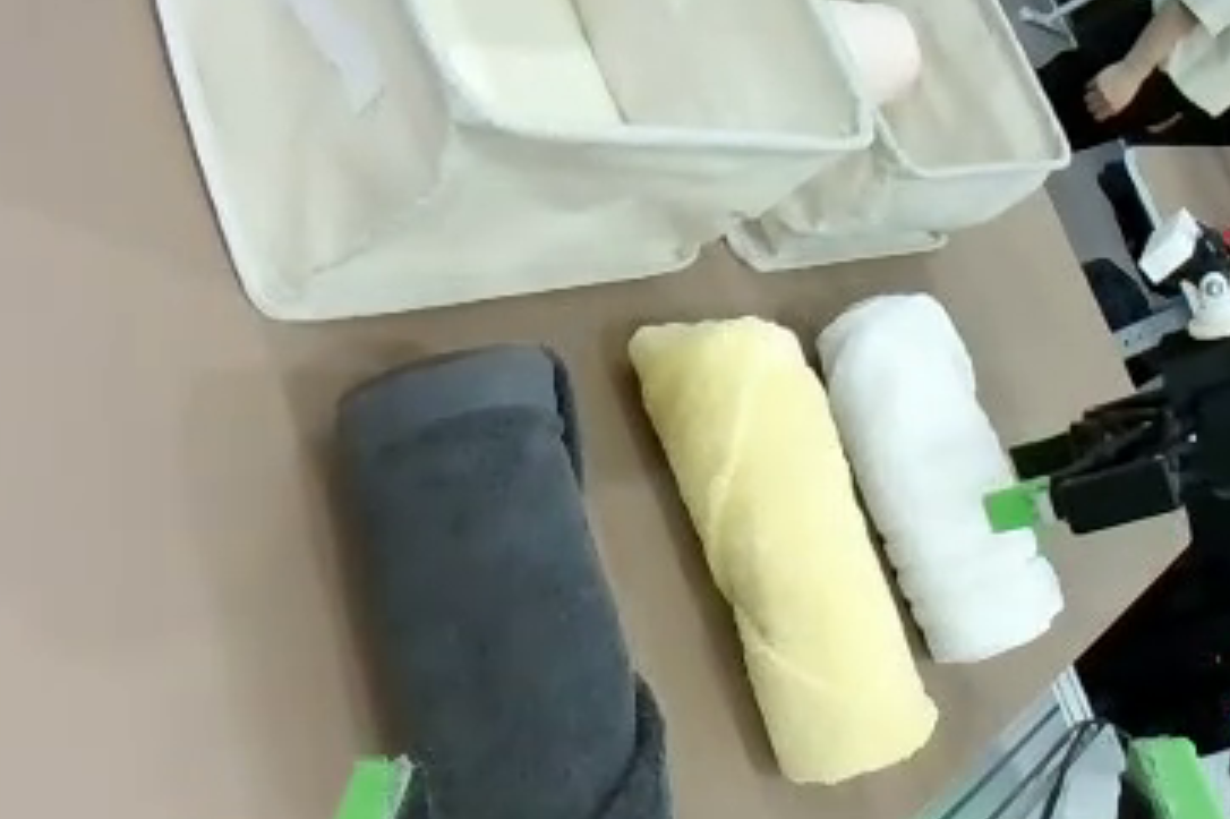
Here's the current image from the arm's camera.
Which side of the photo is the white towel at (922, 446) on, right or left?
Right
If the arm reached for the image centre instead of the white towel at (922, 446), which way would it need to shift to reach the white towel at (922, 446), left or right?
Right
